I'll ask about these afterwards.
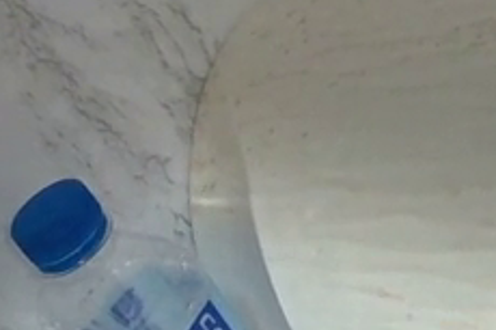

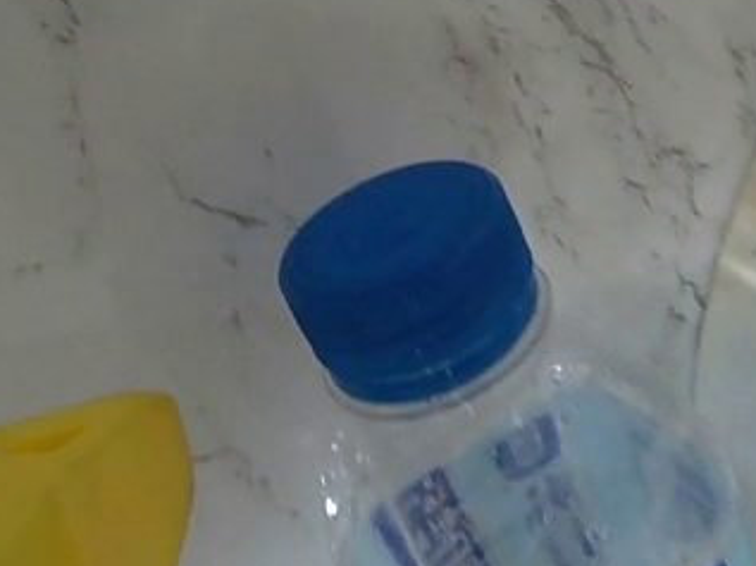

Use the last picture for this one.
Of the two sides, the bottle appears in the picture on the right.
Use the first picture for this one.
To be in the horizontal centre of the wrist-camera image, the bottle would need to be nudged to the right.
